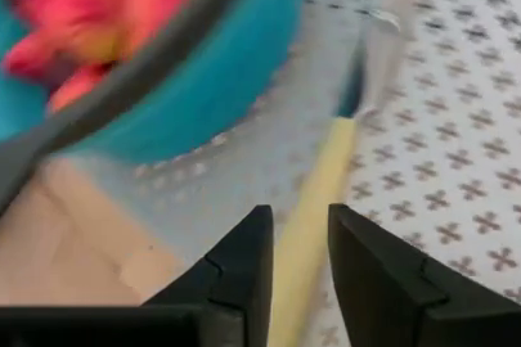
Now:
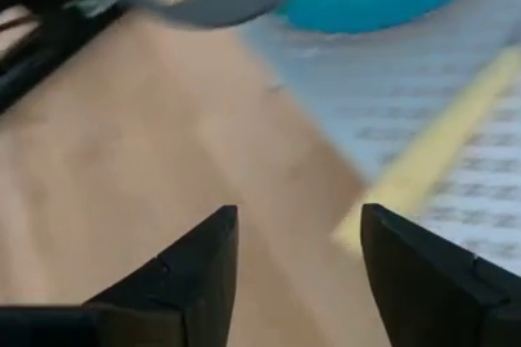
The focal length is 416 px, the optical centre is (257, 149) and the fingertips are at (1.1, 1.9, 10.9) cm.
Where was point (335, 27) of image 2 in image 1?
[169, 154]
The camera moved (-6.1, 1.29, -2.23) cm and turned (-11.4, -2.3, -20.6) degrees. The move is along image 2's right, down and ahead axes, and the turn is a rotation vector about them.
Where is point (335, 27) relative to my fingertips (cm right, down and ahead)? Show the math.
In image 1: (169, 154)
Lens distortion: small
Corrected for the turn = (169, 154) rotated by (11.4, 2.3, 20.6) degrees = (203, 43)
Shift in x = 203 − 335 = -132 px
Pixels from centre = 203 − 257 = -54 px
Depth = (focal length × move right − pixels from centre × move ahead) / shift = (416 × (-6.1) − (-54) × (-2.23)) / (-132) = (-2537.6 − 120.42) / (-132) = -2658.02 / (-132) = 20.1 cm
Right of the camera = (x − centre x) × depth / focal length = (335 − 257) × 20.1 / 416 = 3.8 cm
Down from the camera = (y − centre y) × depth / focal length = (27 − 149) × 20.1 / 416 = -5.9 cm
Offset = (right, down, depth) − fingertips = (3.8, -5.9, 20.1) − (1.1, 1.9, 10.9) = (2.7, -7.8, 9.2) cm
Would the fingertips close on that exact spot? no
